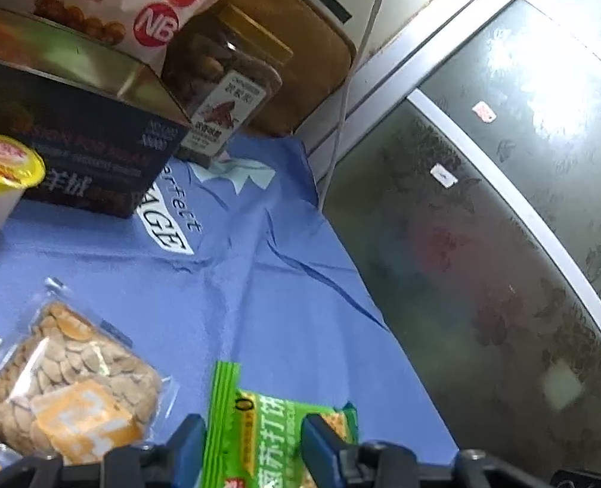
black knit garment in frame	NO.
the spot at pixel [513, 326] z-depth	0.542 m.
the dark box @ [24, 133] range from camera	0.213 m.
green cracker packet pixel	[272, 470]
depth reading for the blue cloth @ [108, 270]	0.250 m.
